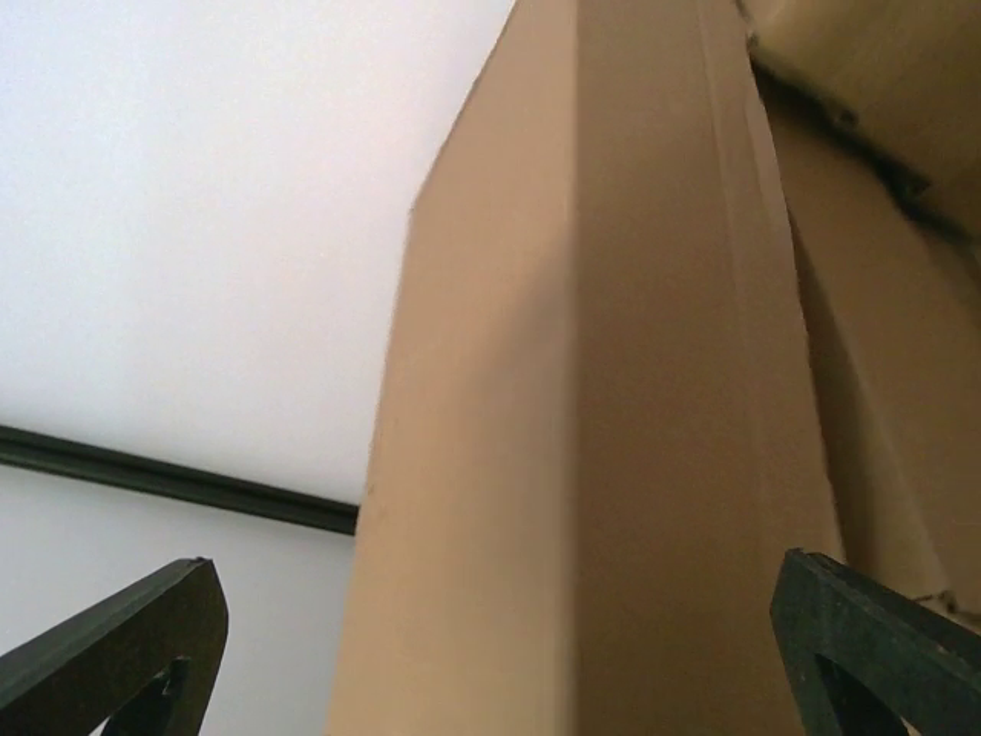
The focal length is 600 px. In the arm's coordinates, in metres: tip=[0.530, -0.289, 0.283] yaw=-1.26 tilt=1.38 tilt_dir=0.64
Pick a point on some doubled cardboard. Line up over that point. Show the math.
Doubled cardboard: at (894, 62)
Where the gripper would land: (599, 615)
Gap right in the image ≈ 0.084 m
Gap up in the image ≈ 0.161 m
Image right, in the arm's axes = (cos(yaw), sin(yaw)) = (cos(-1.26), sin(-1.26)) = (0.306, -0.952)
Image up, in the arm's axes = (-sin(yaw), cos(yaw)) = (0.952, 0.306)
Move = gap right × image right + gap up × image up = 0.084 × (0.306, -0.952) + 0.161 × (0.952, 0.306) = (0.179, -0.031) m
Goal = tip + move = (0.530, -0.289) + (0.179, -0.031) = (0.709, -0.320) m
Length of the move = √(0.179² + (-0.031)²) = 0.182 m
Lined up before moving (within 0.02 m)? 0.182 ≥ 0.02, so no
